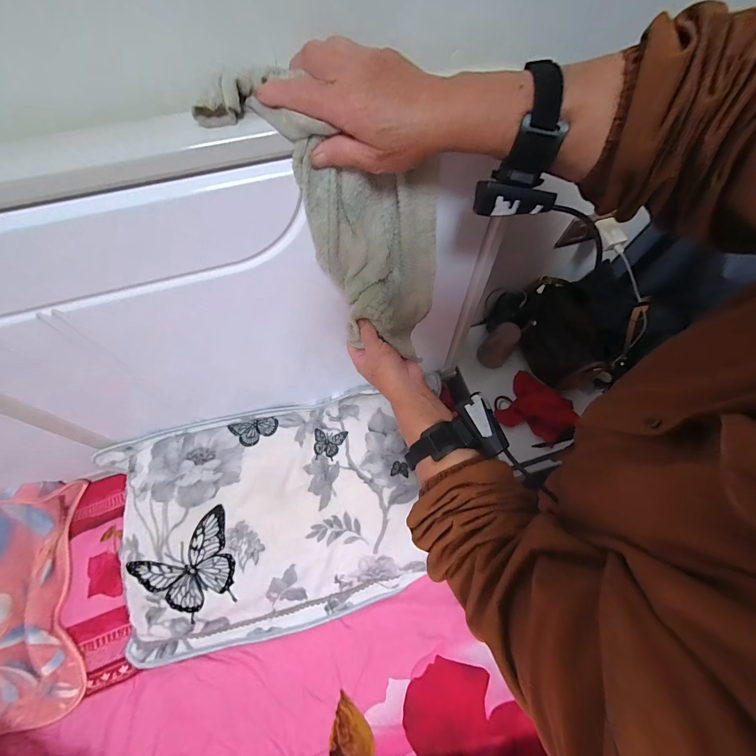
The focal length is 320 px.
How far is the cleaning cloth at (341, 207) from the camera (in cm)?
37.1
